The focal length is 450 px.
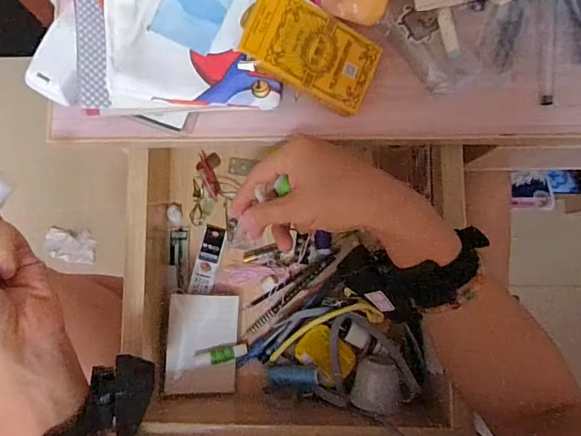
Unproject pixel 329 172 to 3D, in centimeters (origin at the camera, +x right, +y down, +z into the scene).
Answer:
(2.6, -3.3, 31.8)

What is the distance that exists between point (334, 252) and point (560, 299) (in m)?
1.112

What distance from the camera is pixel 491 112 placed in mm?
389

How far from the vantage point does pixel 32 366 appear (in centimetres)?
27.5

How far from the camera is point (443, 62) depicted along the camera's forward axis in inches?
13.79

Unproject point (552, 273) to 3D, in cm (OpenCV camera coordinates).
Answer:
(73.9, 15.6, 131.5)

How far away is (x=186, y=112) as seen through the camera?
1.203ft

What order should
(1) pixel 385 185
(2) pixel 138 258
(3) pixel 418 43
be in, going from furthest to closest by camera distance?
(2) pixel 138 258
(3) pixel 418 43
(1) pixel 385 185

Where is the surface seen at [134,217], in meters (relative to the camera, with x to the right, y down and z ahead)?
(-0.148, 0.000, 0.410)

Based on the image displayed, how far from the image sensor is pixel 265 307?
0.486 m

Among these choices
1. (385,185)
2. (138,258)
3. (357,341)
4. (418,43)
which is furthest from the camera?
(357,341)

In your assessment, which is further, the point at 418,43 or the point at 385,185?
the point at 418,43

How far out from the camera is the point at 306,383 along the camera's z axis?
46.1 centimetres

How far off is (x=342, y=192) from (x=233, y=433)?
0.238 metres

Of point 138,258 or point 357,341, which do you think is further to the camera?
point 357,341

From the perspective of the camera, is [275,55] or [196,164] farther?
[196,164]

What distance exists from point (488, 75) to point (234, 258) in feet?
0.988

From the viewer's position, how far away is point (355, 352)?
0.467 meters

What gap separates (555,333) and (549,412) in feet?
3.761

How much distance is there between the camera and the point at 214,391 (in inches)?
18.21

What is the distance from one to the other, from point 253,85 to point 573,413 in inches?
14.20

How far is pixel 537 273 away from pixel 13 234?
140.5 centimetres

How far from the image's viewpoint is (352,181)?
317mm
